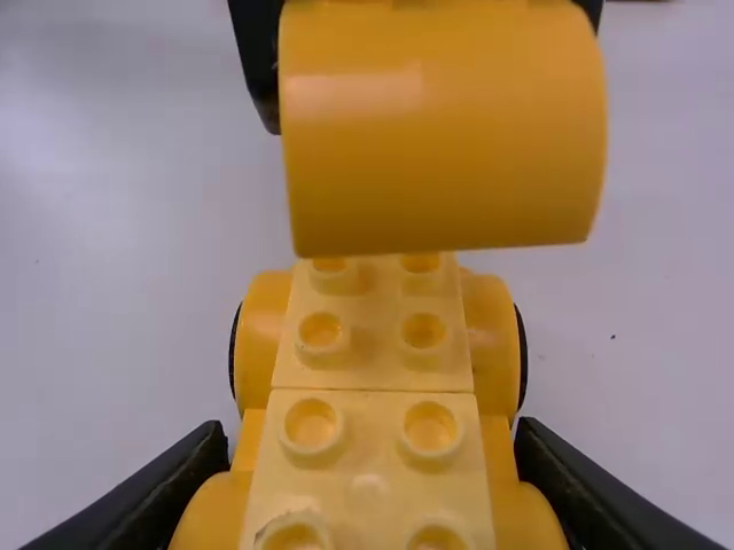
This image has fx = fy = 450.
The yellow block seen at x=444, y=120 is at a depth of 1.9 in.
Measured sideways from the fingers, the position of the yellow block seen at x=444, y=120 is 0.3 in to the right.
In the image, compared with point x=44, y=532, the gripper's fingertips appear higher.
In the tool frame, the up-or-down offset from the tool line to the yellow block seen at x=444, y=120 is 2.6 in up.
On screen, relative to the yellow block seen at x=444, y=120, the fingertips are lower.
